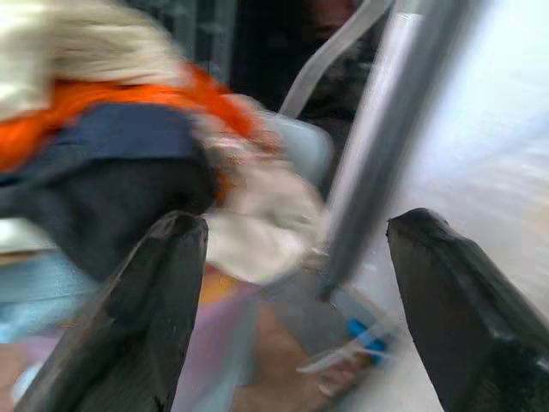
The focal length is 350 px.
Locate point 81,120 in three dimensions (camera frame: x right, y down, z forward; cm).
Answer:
(-13.8, -5.9, 24.8)

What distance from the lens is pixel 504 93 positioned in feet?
1.964

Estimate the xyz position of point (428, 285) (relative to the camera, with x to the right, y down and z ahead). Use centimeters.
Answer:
(3.5, 1.9, 7.8)

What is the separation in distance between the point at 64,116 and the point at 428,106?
663 millimetres

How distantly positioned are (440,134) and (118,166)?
65.9cm

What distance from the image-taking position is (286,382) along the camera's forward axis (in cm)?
85.1

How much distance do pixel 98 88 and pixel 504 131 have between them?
0.641 metres

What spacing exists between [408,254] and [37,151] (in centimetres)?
25.8

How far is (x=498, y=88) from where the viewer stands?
60.5 cm

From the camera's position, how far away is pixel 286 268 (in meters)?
0.309

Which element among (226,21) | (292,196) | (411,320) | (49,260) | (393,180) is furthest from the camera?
(226,21)

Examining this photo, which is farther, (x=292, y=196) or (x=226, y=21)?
(x=226, y=21)

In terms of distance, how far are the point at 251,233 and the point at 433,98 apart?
22.28 inches

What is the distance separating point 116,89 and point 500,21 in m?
0.628

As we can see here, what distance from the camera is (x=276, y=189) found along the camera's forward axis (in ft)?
1.129

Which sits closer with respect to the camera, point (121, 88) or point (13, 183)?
point (13, 183)

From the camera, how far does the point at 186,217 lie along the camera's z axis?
3.73 inches

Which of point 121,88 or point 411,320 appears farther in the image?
point 121,88

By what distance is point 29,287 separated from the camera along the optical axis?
0.228 meters

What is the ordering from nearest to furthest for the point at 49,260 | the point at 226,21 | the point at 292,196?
1. the point at 49,260
2. the point at 292,196
3. the point at 226,21

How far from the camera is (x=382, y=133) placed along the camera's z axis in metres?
0.755

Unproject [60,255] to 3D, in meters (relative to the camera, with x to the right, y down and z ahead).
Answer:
(-0.141, 0.035, 0.229)

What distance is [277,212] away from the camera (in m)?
0.346
